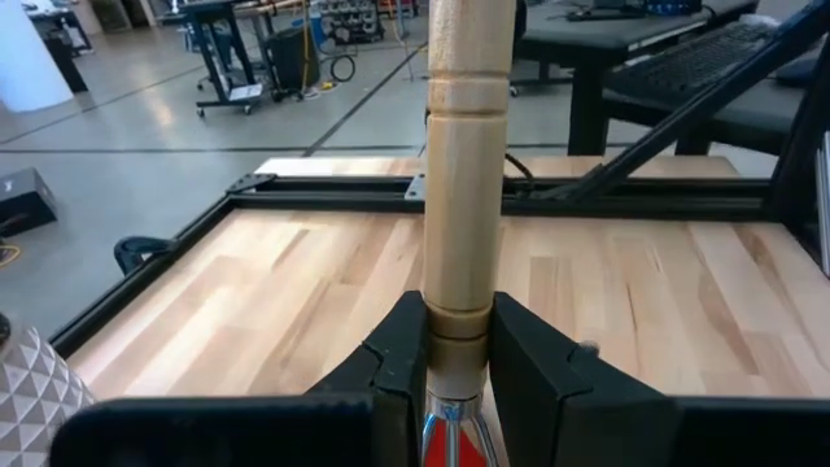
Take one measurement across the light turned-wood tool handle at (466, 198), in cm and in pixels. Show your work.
Real size: about 1.5 cm
Edge pixels: (427, 196), (500, 200)
Apparent size = sqrt((500 - 427)^2 + (200 - 196)^2) = 73 px
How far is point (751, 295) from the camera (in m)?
0.39
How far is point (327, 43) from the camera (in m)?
5.98
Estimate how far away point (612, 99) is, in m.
0.72
